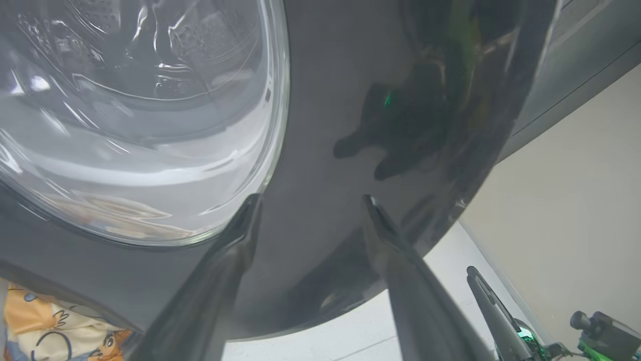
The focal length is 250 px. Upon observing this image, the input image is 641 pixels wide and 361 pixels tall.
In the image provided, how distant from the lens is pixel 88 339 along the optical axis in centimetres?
26.6

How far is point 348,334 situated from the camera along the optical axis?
0.827 meters

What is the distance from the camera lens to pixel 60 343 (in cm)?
24.2

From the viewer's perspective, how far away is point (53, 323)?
0.243 meters

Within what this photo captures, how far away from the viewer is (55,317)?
24.8cm

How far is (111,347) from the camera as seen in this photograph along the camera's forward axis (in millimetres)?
286
